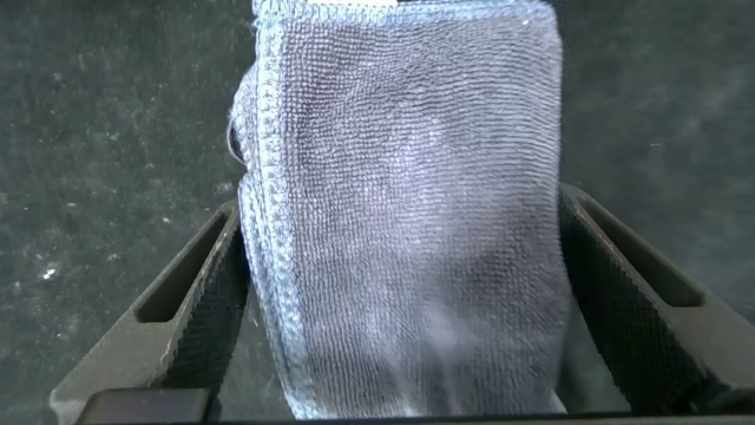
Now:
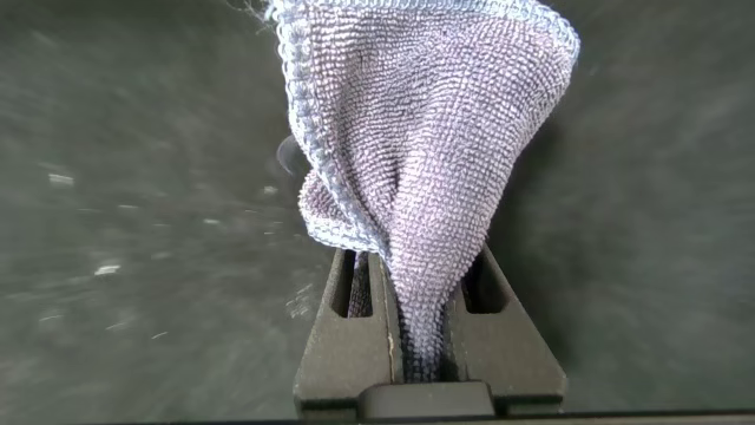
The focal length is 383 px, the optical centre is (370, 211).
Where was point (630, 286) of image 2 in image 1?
hidden
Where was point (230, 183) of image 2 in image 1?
[185, 178]
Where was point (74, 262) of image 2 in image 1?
[11, 265]
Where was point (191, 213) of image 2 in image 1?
[142, 210]
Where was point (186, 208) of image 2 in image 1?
[137, 205]
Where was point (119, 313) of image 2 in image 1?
[64, 320]
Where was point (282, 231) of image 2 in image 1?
hidden
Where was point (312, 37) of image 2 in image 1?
moved
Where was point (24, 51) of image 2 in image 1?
out of view
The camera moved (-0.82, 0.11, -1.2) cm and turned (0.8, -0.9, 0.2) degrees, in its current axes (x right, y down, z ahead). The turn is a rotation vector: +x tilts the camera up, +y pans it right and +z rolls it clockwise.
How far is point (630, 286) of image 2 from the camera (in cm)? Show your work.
In image 1: hidden, so can't triangulate
Depth ≈ 14.9 cm
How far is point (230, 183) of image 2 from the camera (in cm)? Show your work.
In image 1: (185, 178)
Lens distortion: small
Corrected for the turn = (185, 178) rotated by (-0.8, 0.9, -0.2) degrees = (192, 184)
Shift in x = 192 - 230 = -38 px
Pixels from centre = 192 - 370 = -178 px
Depth = (focal length · move right - pixels from centre · move ahead) / shift = (383 · (-0.82) - (-178) · (-1.2)) / (-38) = (-314.06 - 213.6) / (-38) = -527.66 / (-38) = 13.9 cm
